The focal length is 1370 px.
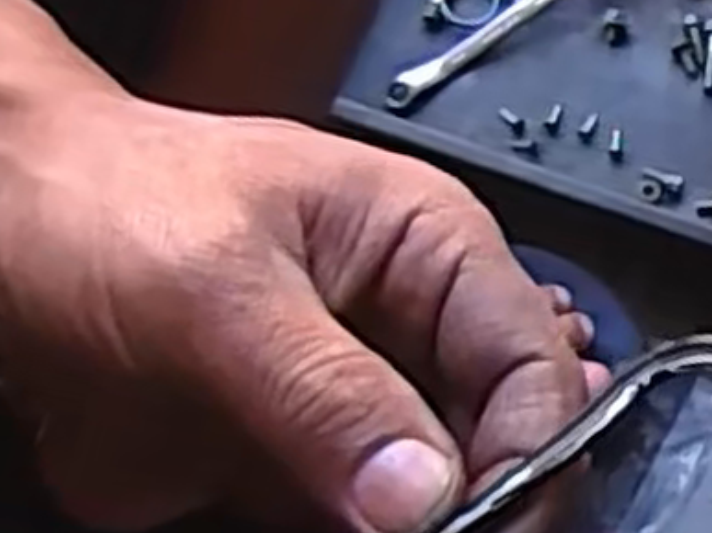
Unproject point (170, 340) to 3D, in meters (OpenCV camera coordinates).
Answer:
(-0.029, 0.012, 0.243)

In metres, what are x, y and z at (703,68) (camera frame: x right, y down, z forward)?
(0.175, -0.100, 0.679)

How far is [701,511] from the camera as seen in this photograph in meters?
0.625

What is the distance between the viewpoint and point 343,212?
0.847ft

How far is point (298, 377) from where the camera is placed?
237 mm

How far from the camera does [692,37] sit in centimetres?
68.3

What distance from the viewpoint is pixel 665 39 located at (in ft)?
2.262

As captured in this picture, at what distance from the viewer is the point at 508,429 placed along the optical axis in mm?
240

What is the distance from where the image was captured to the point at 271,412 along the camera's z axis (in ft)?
0.780

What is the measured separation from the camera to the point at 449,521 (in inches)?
9.01

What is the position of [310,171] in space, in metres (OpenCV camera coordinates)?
(-0.008, -0.018, 0.260)

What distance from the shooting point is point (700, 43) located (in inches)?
26.86
